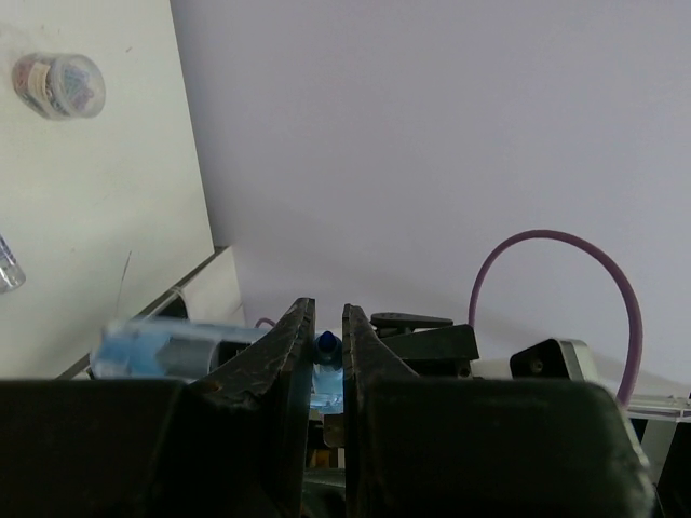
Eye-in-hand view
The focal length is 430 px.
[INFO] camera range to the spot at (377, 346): 10 centimetres.
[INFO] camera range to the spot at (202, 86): 71 centimetres.
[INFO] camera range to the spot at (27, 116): 41 centimetres.
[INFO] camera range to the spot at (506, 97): 64 centimetres.
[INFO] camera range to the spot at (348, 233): 78 centimetres.
